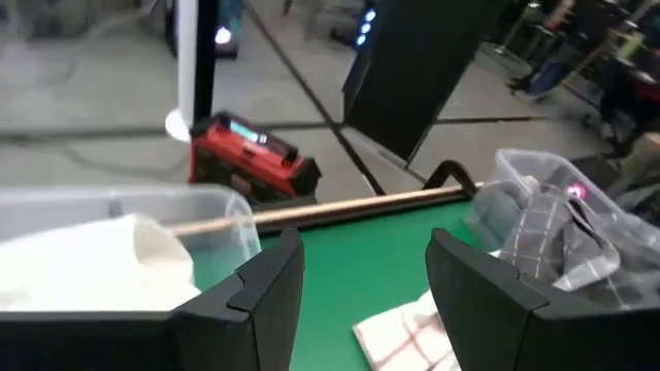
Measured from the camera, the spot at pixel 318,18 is 3.58 meters away.
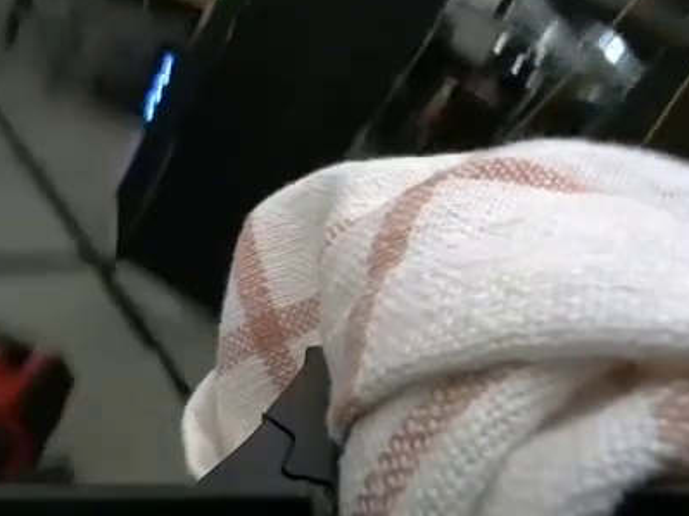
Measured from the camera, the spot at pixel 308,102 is 1.80 meters away.
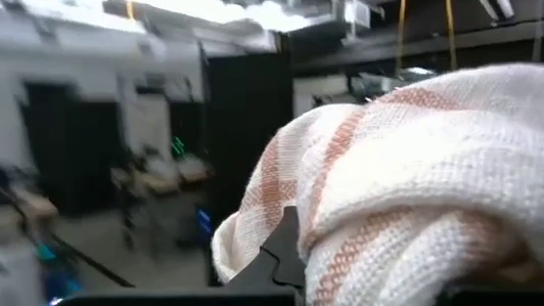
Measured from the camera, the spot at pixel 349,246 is 0.06 meters away.
